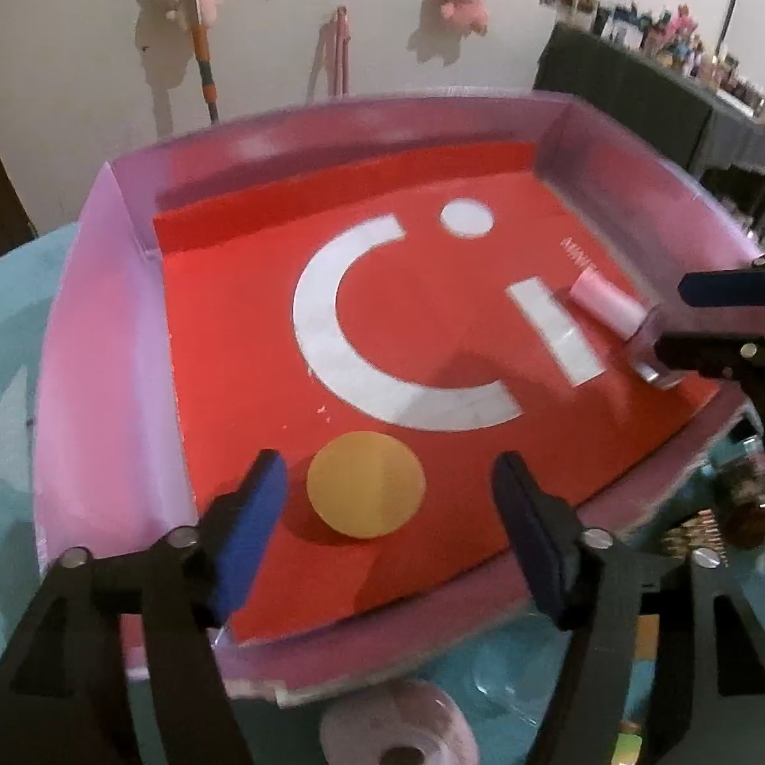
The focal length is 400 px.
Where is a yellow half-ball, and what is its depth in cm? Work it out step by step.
Pixel: (366, 484)
Edges: (326, 444), (405, 523)
Size in pixels = sqrt((405 - 326)**2 + (523 - 444)**2) = 112 px
Real size ~ 3.6 cm
Distance from the camera = focal length * real size / size in pixels = 400 * 3.6 / 112 = 12.9 cm
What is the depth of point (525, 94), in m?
0.220
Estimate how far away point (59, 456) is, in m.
0.077
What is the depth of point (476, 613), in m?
0.089
